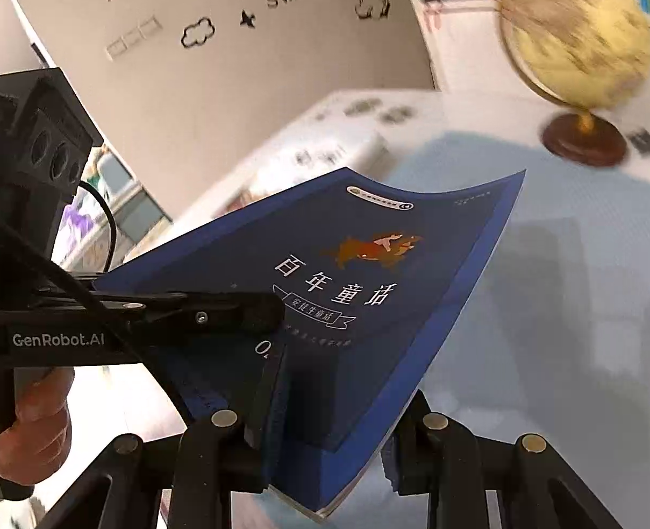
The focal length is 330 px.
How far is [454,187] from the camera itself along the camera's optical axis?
1.213 feet

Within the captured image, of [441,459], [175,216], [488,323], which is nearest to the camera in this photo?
[441,459]

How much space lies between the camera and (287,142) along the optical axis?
0.68 metres

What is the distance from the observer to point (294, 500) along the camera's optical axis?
0.257ft

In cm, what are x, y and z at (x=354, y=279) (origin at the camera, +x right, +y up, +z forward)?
(1.5, -0.8, 17.7)

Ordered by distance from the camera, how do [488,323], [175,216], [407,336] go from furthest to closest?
[175,216]
[488,323]
[407,336]

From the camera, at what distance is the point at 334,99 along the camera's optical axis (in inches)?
30.20

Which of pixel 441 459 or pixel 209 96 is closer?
pixel 441 459

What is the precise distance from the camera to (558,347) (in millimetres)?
207

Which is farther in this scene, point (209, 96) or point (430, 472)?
point (209, 96)

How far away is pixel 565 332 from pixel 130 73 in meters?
1.57

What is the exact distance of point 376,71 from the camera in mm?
1893

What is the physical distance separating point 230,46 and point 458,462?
169.6 centimetres

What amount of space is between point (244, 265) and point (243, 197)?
12.85 inches

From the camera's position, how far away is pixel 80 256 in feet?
4.08

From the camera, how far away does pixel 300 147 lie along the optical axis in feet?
1.71

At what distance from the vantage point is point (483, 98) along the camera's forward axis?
506 mm

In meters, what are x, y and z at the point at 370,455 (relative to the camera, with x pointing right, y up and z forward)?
(0.013, -0.056, 0.086)

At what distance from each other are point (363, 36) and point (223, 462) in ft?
7.37

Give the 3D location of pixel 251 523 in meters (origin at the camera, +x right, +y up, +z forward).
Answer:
(-0.060, -0.211, 0.206)

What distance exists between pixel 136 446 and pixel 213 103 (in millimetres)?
1586

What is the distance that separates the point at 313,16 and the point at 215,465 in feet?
6.58

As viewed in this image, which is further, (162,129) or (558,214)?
(162,129)
